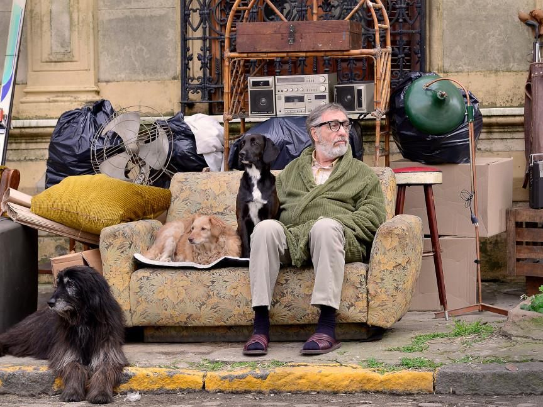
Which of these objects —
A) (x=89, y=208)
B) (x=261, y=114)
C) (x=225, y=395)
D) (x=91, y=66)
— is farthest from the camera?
(x=91, y=66)

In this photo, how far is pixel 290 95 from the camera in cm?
1284

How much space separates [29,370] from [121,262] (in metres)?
1.21

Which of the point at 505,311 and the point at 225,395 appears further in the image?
the point at 505,311

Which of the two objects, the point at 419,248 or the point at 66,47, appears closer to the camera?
the point at 419,248

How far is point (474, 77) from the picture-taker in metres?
14.4

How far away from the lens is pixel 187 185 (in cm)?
1149

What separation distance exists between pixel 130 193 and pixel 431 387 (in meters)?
3.22

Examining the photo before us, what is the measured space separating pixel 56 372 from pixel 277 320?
4.81ft

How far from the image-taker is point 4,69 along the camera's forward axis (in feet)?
46.7

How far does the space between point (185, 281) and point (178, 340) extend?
544 millimetres

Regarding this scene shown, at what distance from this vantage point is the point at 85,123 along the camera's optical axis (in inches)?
529

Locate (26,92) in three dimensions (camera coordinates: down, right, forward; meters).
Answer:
(-0.98, -2.15, 15.43)

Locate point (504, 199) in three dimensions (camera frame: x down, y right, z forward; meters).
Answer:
(-0.03, 1.67, 12.64)

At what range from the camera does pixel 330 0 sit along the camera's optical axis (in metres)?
14.7

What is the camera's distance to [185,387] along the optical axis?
8.59 m

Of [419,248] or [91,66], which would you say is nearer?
[419,248]

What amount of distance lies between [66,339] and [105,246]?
53.2 inches

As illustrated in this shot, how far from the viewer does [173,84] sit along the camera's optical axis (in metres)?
15.2

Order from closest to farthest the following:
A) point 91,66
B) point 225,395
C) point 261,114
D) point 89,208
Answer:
point 225,395 → point 89,208 → point 261,114 → point 91,66

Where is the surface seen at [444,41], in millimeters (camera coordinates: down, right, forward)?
(-1330, 1418, 14427)

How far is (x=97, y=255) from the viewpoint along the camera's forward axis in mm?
10603

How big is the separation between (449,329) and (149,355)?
1885 millimetres
